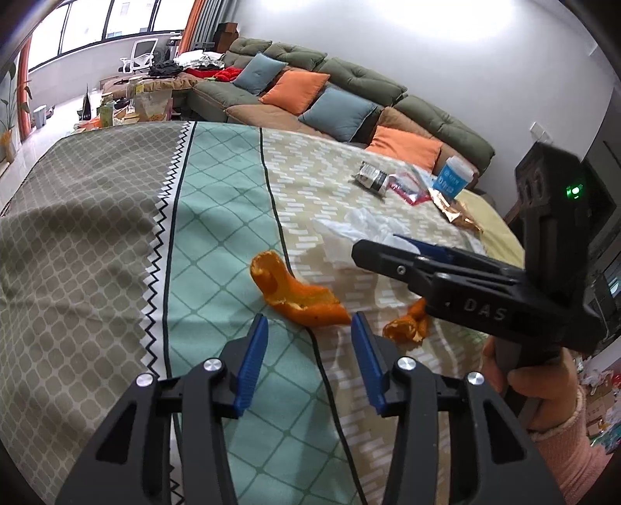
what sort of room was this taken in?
it looks like a living room with big windows along one side.

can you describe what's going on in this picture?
a black gripper with blue fingertips is over a patterned tablecloth that has orange peel-like scraps, a crumpled white tissue and some wrappers on it. a hand on the right is holding another black gripper over the table. behind them there's a sofa with green back cushions and colorful pillows, plus windows on the left.

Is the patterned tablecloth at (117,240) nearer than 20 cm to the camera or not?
yes

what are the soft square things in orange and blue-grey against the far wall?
they're throw pillows on a long sofa.

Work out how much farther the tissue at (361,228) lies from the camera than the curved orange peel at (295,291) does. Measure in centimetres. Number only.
5.1

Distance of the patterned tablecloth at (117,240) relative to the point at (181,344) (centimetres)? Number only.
8.3

